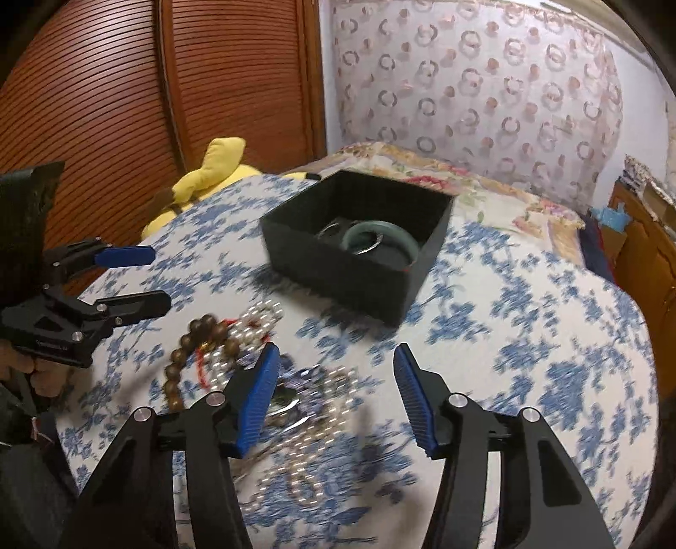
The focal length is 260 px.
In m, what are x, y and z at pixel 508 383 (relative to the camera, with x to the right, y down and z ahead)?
(0.120, 0.069, 0.143)

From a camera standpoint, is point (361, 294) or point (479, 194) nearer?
point (361, 294)

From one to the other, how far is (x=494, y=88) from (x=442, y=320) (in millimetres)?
1976

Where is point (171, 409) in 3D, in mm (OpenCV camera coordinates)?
(-111, 84, 134)

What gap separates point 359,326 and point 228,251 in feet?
0.557

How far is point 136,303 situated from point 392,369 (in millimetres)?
170

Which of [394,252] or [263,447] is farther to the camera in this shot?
[394,252]

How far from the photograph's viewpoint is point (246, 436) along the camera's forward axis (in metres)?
0.066

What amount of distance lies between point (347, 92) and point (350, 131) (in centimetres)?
37.6

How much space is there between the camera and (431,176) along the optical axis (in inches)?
42.92

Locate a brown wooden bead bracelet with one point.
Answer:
(182,359)

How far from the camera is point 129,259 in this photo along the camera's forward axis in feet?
0.588

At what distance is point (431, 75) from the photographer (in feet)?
4.407

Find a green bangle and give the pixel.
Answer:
(380, 236)

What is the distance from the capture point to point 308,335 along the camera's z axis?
18.7cm

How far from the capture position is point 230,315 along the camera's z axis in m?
0.203

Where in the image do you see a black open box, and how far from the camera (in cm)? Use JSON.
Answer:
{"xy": [338, 274], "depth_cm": 18.2}

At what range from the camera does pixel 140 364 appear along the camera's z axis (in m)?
0.168

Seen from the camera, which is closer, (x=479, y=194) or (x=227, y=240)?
(x=227, y=240)

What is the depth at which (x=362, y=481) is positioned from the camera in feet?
0.370

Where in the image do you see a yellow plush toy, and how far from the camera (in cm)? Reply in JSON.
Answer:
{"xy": [211, 173], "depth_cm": 56.7}
